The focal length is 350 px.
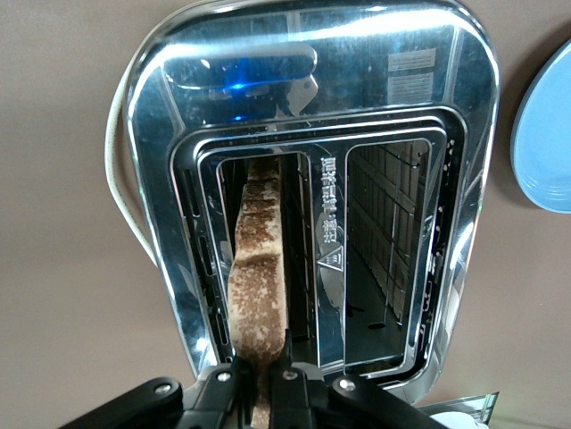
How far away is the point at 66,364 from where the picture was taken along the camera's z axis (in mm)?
402

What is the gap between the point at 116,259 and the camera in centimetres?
35.0

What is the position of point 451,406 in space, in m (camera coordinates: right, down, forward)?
(0.265, 0.304, 0.555)

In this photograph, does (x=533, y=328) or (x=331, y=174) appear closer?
(x=331, y=174)

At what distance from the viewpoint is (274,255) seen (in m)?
0.13

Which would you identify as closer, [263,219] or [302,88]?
[302,88]

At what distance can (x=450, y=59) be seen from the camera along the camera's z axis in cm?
12.7

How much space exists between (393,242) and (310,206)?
7.4cm

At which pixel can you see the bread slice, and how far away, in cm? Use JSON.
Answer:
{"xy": [259, 268], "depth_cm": 12.5}

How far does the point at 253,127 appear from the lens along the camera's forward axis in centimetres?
12.9

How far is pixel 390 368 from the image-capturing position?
8.34 inches

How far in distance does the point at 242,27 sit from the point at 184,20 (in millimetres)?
20

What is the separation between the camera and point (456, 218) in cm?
16.2

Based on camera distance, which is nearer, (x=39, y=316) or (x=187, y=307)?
(x=187, y=307)

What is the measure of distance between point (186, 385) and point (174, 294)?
348 mm

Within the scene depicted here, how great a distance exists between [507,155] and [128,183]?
381 mm

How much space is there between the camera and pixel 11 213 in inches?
12.36

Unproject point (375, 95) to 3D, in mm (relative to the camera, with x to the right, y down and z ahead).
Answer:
(32, -46, 129)
